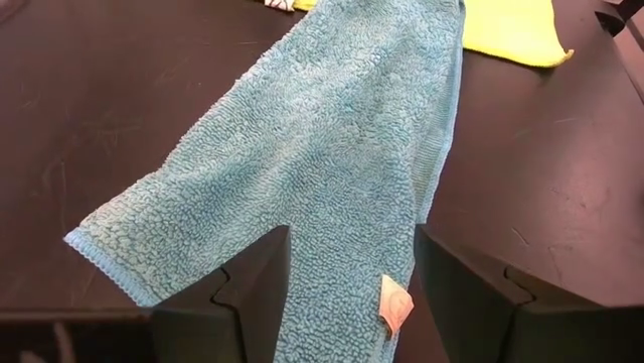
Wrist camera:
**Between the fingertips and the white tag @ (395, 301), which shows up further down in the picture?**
The white tag @ (395, 301) is further down in the picture.

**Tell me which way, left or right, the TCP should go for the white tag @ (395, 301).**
Right, as far as I can tell.

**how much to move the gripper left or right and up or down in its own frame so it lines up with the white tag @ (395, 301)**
Move the gripper 2.2 centimeters to the right and 4.4 centimeters down.

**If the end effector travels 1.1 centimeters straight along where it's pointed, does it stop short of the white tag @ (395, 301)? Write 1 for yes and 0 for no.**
1

